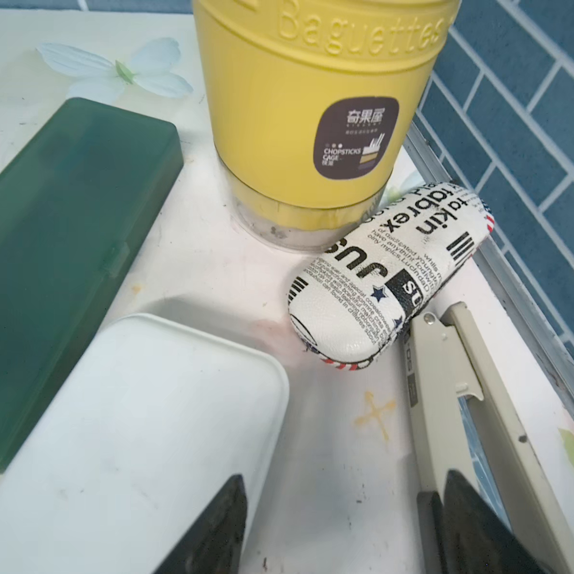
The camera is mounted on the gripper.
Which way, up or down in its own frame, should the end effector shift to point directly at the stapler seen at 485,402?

Go down.

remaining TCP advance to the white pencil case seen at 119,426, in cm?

About 3cm, forward only.

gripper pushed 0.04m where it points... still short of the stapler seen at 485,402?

yep

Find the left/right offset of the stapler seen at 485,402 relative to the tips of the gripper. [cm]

It comes to 8cm to the right.

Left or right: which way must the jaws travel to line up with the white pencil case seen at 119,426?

Left, that's it.

